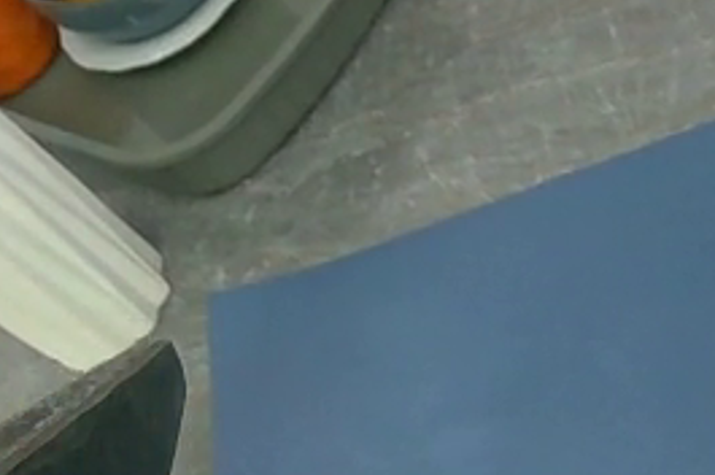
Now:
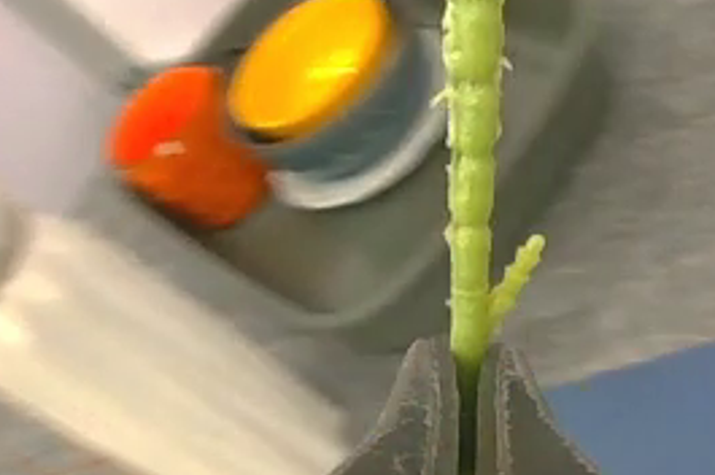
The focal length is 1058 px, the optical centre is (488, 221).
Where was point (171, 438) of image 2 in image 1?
[6, 257]
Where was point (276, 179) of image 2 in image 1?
[69, 39]
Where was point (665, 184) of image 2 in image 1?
[462, 38]
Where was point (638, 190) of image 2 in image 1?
[437, 43]
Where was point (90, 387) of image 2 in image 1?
out of view
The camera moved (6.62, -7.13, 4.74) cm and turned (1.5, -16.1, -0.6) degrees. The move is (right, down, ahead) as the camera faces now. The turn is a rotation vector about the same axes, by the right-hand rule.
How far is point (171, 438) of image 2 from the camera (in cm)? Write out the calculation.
Match in image 1: (6, 257)
Lens distortion: small
With the camera's turn undone = (6, 257) rotated by (-1.5, 16.1, 0.6) degrees = (331, 278)
Disparity in x = 331 - 171 = 160 px
Pixels from centre = 331 - 488 = -157 px
Depth = (focal length * move right - pixels from centre * move ahead) / disparity = (1058 * 6.62 - (-157) * 4.74) / 160 = (7003.96 - (-744.18)) / 160 = 7748.14 / 160 = 48.4 cm
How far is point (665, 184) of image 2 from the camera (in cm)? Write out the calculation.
Match in image 1: (462, 38)
Lens distortion: small
With the camera's turn undone = (462, 38) rotated by (-1.5, 16.1, 0.6) degrees = (767, 62)
Disparity in y = 62 - 184 = -122 px
Pixels from centre = 62 - 221 = -159 px
Depth = (focal length * move down - pixels from centre * move ahead) / disparity = (1058 * (-7.13) - (-159) * 4.74) / (-122) = (-7543.54 - (-753.66)) / (-122) = -6789.88 / (-122) = 55.7 cm
